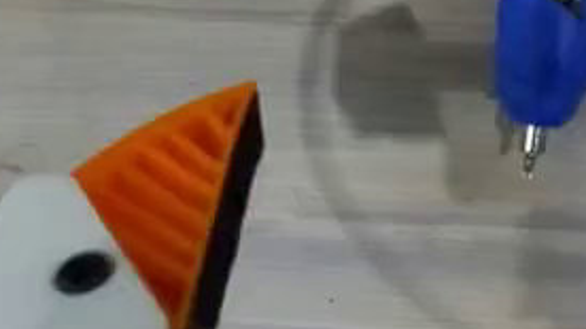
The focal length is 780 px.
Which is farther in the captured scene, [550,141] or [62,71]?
[62,71]

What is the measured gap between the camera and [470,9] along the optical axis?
329 mm

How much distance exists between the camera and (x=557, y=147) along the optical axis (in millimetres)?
339

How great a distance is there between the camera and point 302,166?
1.204 ft

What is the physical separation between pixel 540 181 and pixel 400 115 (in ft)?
0.233

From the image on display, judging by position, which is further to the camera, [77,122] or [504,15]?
[77,122]

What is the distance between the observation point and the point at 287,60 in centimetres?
35.4

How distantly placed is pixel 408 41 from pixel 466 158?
6.0cm

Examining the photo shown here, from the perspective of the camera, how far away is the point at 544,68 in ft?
0.946

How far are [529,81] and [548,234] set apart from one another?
0.091 meters

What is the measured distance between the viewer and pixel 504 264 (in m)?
0.360

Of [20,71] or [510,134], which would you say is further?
[20,71]

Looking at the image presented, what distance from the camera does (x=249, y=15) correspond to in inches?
13.84

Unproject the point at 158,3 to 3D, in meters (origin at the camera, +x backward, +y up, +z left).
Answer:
(-0.359, 0.073, 0.060)

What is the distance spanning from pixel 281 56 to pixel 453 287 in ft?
0.442

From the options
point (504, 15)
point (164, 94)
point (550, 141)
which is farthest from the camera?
point (164, 94)

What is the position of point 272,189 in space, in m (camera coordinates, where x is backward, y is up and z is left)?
(-0.373, -0.011, 0.008)

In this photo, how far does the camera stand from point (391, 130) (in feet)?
1.158

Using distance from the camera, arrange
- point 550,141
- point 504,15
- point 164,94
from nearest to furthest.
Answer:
point 504,15 < point 550,141 < point 164,94

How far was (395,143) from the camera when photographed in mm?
354

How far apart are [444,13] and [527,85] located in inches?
2.31

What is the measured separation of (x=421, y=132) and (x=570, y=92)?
7.8cm

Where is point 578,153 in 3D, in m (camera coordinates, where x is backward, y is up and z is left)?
(-0.337, 0.004, -0.128)
